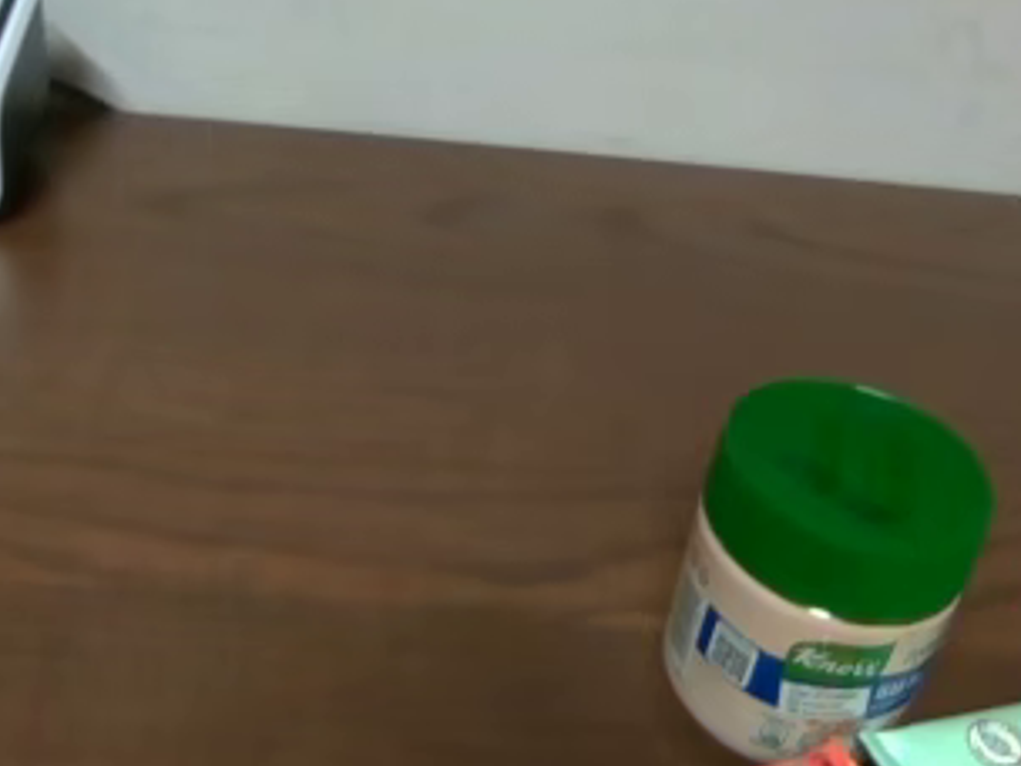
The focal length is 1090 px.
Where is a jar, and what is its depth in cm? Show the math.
Position in the image: (851, 498)
Edge pixels: (693, 528), (945, 623)
Apparent size = √((945 − 693)² + (623 − 528)²) = 269 px
Physical size ≈ 6.1 cm
Distance = focal length × physical size ÷ apparent size = 1090 × 6.1 ÷ 269 = 24.7 cm
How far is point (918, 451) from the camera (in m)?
0.271
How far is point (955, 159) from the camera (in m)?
0.634
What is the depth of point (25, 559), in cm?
32.2
